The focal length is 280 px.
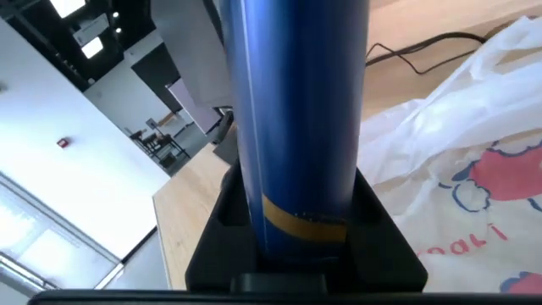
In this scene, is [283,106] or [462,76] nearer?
[283,106]

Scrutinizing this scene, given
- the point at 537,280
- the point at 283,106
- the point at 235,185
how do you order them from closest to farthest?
the point at 283,106 → the point at 235,185 → the point at 537,280

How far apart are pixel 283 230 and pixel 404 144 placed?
0.635 ft

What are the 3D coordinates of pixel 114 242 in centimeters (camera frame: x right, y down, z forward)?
(-167.7, 97.6, 294.9)

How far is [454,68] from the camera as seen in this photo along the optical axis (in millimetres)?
323

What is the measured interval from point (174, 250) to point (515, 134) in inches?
17.33

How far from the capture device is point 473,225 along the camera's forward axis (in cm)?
18.2

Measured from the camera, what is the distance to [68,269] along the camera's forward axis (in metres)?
2.751

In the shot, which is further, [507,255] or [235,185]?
[507,255]

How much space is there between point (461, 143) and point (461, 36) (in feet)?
0.773

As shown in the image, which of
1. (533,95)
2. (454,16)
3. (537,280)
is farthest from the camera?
(454,16)

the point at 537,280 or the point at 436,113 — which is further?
the point at 436,113

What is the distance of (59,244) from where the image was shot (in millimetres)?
2729

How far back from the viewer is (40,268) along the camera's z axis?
2.657 metres

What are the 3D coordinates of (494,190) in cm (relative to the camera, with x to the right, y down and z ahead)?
(15.2, 2.6, 18.4)

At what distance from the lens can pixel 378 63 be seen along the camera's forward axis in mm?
467

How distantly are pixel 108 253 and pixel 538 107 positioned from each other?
11.517 feet

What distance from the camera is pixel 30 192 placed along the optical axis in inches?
103.17

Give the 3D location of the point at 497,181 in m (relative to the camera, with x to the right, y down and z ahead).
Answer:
(0.154, 0.020, 0.184)

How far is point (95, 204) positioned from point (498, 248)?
3.389 m

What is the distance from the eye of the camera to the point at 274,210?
6.5 centimetres

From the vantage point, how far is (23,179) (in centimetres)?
259.6

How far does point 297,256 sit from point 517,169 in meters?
0.189
